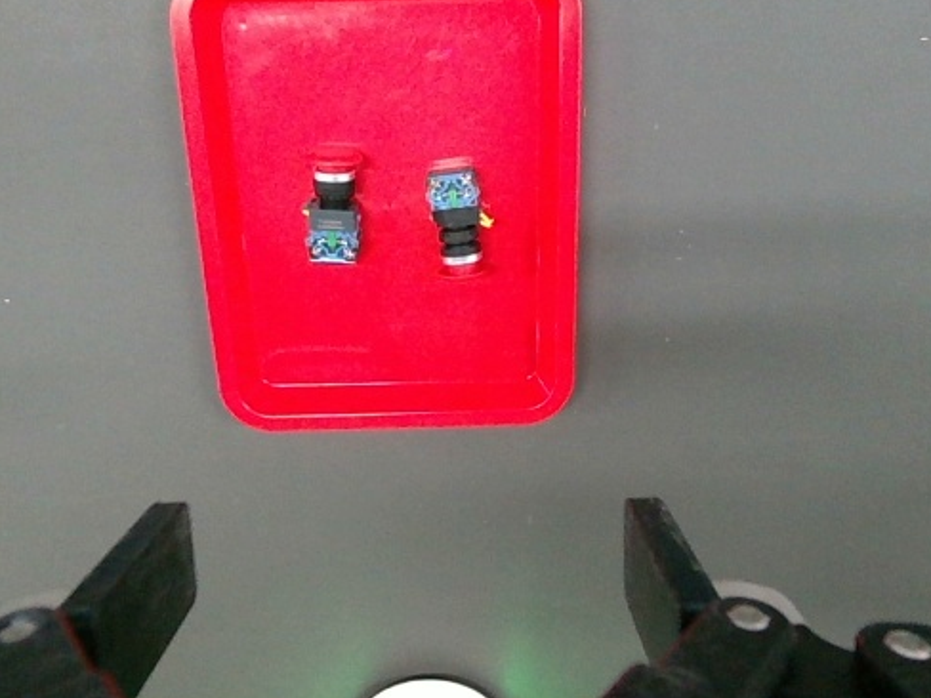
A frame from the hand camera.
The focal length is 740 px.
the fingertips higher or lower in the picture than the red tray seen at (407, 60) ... Lower.
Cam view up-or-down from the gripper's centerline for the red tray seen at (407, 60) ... Up.
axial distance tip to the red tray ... 35.8 cm.
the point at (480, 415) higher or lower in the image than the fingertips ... Higher.
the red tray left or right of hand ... Left.
